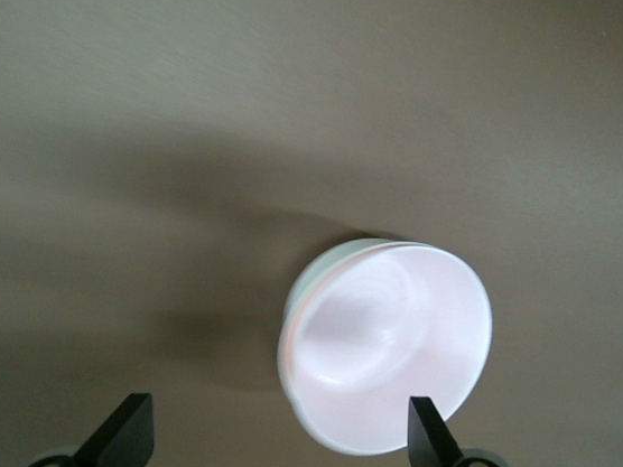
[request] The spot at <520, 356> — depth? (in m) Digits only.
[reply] 0.337
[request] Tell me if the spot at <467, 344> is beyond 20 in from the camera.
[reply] No.
